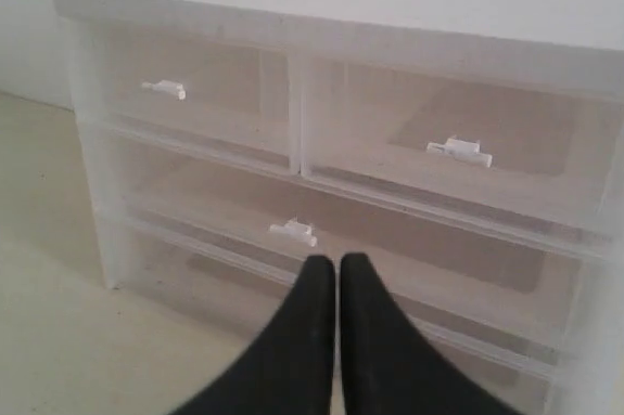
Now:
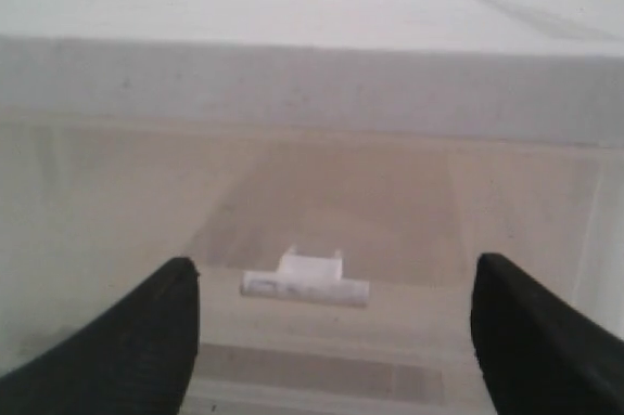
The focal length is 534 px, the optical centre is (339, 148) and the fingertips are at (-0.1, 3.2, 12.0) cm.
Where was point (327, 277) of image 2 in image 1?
[470, 150]
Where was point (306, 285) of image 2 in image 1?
[458, 151]
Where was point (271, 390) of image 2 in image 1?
[434, 209]
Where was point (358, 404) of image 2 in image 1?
[478, 222]
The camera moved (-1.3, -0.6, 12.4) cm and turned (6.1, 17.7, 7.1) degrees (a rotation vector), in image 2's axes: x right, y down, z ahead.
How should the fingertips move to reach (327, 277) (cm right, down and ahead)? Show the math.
In image 1: (470, 150)
Lens distortion: small
Without the rotation = (470, 150) rotated by (-6.1, -17.7, -7.1) degrees = (306, 201)
Disparity in y = 201 - 277 = -76 px
Pixels from centre = 201 - 148 = 53 px
Depth = (focal length × move down - pixels from centre × move ahead) / disparity = (534 × (-0.6) - 53 × 12.4) / (-76) = (-320.4 - 657.2) / (-76) = -977.6 / (-76) = 12.9 cm
Right of the camera = (x - centre x) × depth / focal length = (327 - 339) × 12.9 / 534 = -0.3 cm
Down from the camera = (y - centre y) × depth / focal length = (277 - 148) × 12.9 / 534 = 3.1 cm
Offset = (right, down, depth) - fingertips = (-0.3, 3.1, 12.9) - (-0.1, 3.2, 12.0) = (-0.2, -0.1, 0.9) cm
Between the fingers? maybe
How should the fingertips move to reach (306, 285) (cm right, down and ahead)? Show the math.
In image 1: (458, 151)
Lens distortion: small
Without the rotation = (458, 151) rotated by (-6.1, -17.7, -7.1) degrees = (294, 203)
Disparity in y = 203 - 285 = -82 px
Pixels from centre = 203 - 148 = 55 px
Depth = (focal length × move down - pixels from centre × move ahead) / disparity = (534 × (-0.6) - 55 × 12.4) / (-82) = (-320.4 - 682) / (-82) = -1002.4 / (-82) = 12.2 cm
Right of the camera = (x - centre x) × depth / focal length = (306 - 339) × 12.2 / 534 = -0.8 cm
Down from the camera = (y - centre y) × depth / focal length = (285 - 148) × 12.2 / 534 = 3.1 cm
Offset = (right, down, depth) - fingertips = (-0.8, 3.1, 12.2) - (-0.1, 3.2, 12.0) = (-0.7, -0.1, 0.2) cm
Between the fingers? yes
